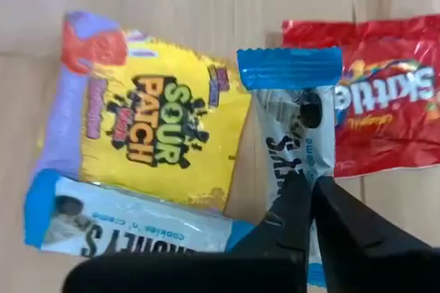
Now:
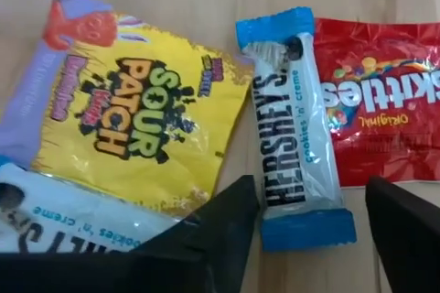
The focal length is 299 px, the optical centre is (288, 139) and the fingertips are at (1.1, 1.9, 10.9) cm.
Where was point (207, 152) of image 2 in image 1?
[221, 157]
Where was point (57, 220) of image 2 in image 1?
[111, 221]
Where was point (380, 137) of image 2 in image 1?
[367, 135]
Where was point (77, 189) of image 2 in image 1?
[121, 195]
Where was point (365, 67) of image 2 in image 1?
[354, 70]
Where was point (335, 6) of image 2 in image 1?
out of view
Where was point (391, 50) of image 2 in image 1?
[379, 50]
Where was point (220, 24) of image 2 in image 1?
[220, 27]
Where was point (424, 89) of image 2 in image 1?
[408, 89]
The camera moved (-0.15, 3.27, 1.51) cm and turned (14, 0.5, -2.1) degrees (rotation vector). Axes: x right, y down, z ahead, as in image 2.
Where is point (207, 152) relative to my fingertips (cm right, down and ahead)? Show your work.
Same point in image 1: (221, 157)
Lens distortion: small
With the camera's turn undone = (221, 157) rotated by (-14, -0.5, 2.1) degrees = (213, 230)
Disparity in y = 230 - 152 = 78 px
Pixels from centre = 230 - 139 = 91 px
Depth = (focal length * move down - pixels from centre * move ahead) / disparity = (299 * 3.27 - 91 * 1.51) / 78 = (977.73 - 137.41) / 78 = 840.32 / 78 = 10.8 cm
Right of the camera = (x - centre x) * depth / focal length = (207 - 288) * 10.8 / 299 = -2.9 cm
Down from the camera = (y - centre y) * depth / focal length = (152 - 139) * 10.8 / 299 = 0.5 cm
Offset = (right, down, depth) - fingertips = (-2.9, 0.5, 10.8) - (1.1, 1.9, 10.9) = (-4.0, -1.4, -0.1) cm
Between the fingers? maybe
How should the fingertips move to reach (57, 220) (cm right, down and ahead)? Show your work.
Same point in image 1: (111, 221)
Lens distortion: small
With the camera's turn undone = (111, 221) rotated by (-14, -0.5, 2.1) degrees = (84, 300)
Disparity in y = 300 - 220 = 80 px
Pixels from centre = 300 - 139 = 161 px
Depth = (focal length * move down - pixels from centre * move ahead) / disparity = (299 * 3.27 - 161 * 1.51) / 80 = (977.73 - 243.11) / 80 = 734.62 / 80 = 9.2 cm
Right of the camera = (x - centre x) * depth / focal length = (57 - 288) * 9.2 / 299 = -7.1 cm
Down from the camera = (y - centre y) * depth / focal length = (220 - 139) * 9.2 / 299 = 2.5 cm
Offset = (right, down, depth) - fingertips = (-7.1, 2.5, 9.2) - (1.1, 1.9, 10.9) = (-8.2, 0.6, -1.7) cm
Between the fingers? no
